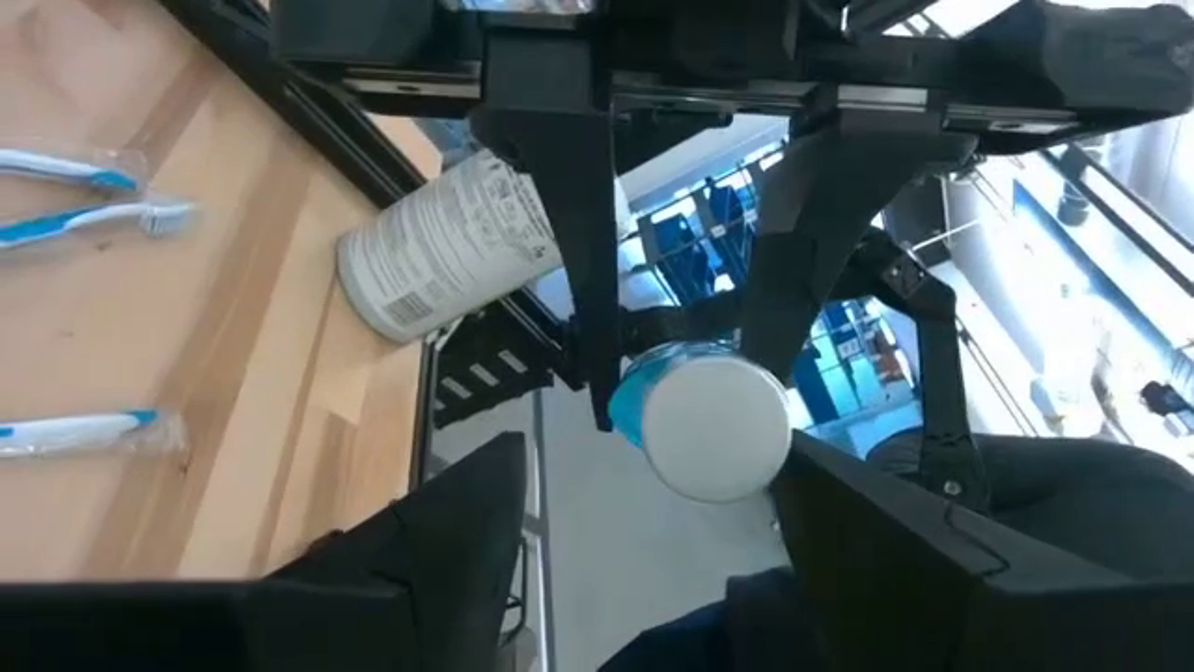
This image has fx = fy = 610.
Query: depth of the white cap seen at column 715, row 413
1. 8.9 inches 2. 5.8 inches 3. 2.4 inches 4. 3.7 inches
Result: 4
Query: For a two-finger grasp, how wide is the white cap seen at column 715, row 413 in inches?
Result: 0.9 inches.
